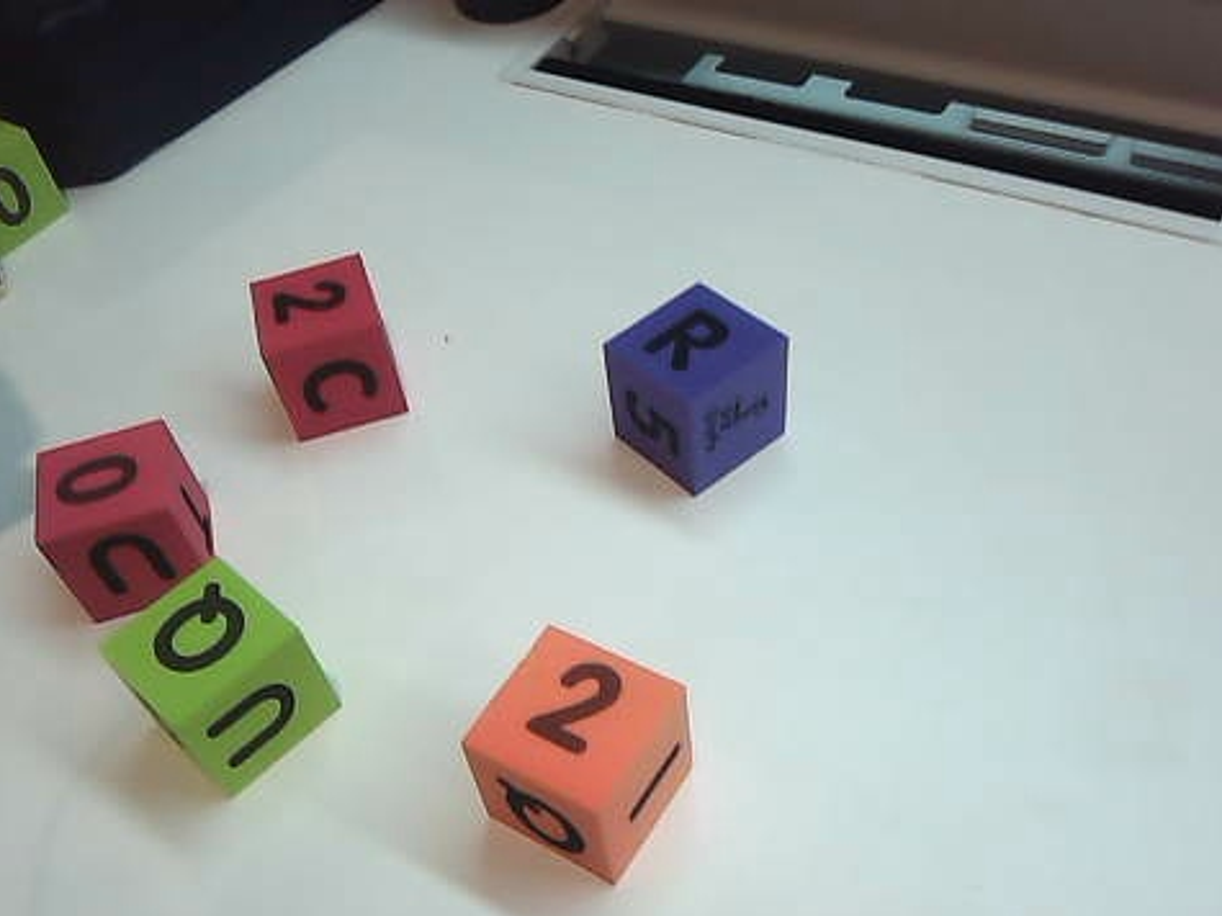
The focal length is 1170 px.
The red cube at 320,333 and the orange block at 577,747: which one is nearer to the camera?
orange block
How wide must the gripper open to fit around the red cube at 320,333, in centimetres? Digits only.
5.1
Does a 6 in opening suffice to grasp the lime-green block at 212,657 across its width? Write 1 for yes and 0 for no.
1
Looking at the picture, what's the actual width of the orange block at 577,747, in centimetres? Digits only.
6.8
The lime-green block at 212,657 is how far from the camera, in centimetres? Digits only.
38.9
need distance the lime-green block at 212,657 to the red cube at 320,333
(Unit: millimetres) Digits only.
160
